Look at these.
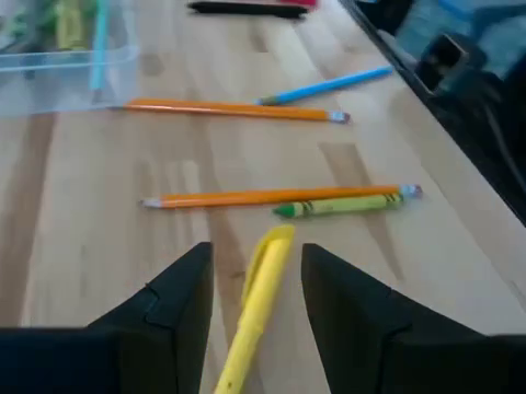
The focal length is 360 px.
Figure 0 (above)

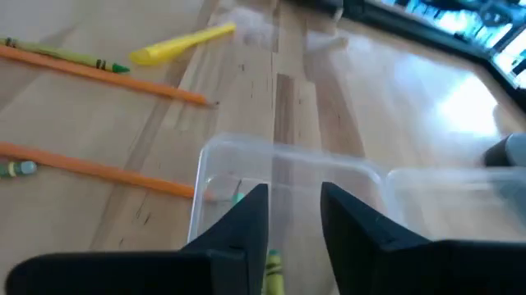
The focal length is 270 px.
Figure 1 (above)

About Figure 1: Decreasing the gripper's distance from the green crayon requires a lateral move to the left.
